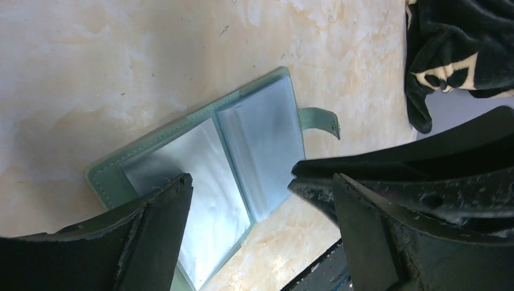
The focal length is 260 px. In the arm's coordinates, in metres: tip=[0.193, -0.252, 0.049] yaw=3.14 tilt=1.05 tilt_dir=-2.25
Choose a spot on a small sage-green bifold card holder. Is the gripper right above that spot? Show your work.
Small sage-green bifold card holder: pixel (234, 143)
Where the gripper would land: (221, 170)
Offset right in the image ≈ 0.008 m
Offset up in the image ≈ 0.017 m
Image right, in the arm's axes = (cos(yaw), sin(yaw)) = (cos(3.14), sin(3.14)) = (-1.000, 0.002)
Image up, in the arm's axes = (-sin(yaw), cos(yaw)) = (-0.002, -1.000)
Move = offset right × image right + offset up × image up = 0.008 × (-1.000, 0.002) + 0.017 × (-0.002, -1.000) = (-0.008, -0.017) m
Goal = tip + move = (0.193, -0.252) + (-0.008, -0.017) = (0.185, -0.269) m
Length of the move = √((-0.008)² + (-0.017)²) = 0.019 m
Lined up (within 0.02 m)? 0.019 < 0.02, so yes
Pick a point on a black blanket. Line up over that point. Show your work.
Black blanket: pixel (459, 30)
Where the gripper would land: (221, 170)
Offset right in the image ≈ 0.408 m
Offset up in the image ≈ 0.167 m
Image right, in the arm's axes = (cos(yaw), sin(yaw)) = (cos(3.14), sin(3.14)) = (-1.000, 0.002)
Image up, in the arm's axes = (-sin(yaw), cos(yaw)) = (-0.002, -1.000)
Move = offset right × image right + offset up × image up = 0.408 × (-1.000, 0.002) + 0.167 × (-0.002, -1.000) = (-0.408, -0.166) m
Goal = tip + move = (0.193, -0.252) + (-0.408, -0.166) = (-0.215, -0.418) m
Length of the move = √((-0.408)² + (-0.166)²) = 0.440 m
Lined up before moving (within 0.02 m)? 0.440 ≥ 0.02, so no
